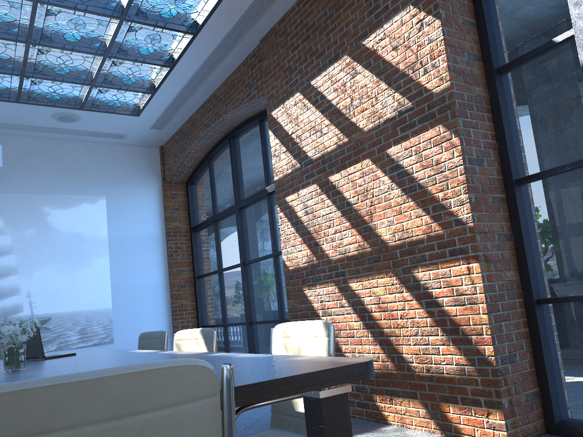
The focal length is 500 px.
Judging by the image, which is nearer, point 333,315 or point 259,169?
point 333,315

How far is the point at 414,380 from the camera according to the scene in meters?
3.76

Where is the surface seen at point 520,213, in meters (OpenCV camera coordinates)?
(1.57, -0.18, 3.46)

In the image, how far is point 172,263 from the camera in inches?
331

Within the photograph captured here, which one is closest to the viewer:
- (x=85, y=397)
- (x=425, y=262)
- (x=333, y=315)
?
(x=85, y=397)

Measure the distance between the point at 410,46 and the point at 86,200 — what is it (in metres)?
5.97

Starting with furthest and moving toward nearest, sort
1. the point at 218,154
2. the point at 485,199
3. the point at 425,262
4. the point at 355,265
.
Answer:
the point at 218,154, the point at 355,265, the point at 425,262, the point at 485,199

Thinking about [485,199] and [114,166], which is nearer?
[485,199]

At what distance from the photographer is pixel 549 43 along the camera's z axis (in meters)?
3.29

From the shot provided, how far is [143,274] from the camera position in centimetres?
824

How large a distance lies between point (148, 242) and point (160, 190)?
93cm

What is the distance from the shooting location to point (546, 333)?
11.1 ft

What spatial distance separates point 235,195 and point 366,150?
3361 mm

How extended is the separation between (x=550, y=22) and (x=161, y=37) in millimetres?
3826

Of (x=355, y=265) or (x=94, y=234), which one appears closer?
(x=355, y=265)

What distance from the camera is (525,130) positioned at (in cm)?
348

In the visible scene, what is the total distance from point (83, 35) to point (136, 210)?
11.7 ft

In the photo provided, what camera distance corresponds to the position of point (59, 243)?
301 inches

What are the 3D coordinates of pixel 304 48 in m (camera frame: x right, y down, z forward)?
(0.13, -1.85, 4.91)

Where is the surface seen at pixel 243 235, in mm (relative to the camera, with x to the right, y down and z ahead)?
(-672, -47, 7132)

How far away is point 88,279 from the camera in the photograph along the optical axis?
7.78 metres

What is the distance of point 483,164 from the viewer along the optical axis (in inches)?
136

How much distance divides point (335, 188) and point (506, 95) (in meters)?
1.58
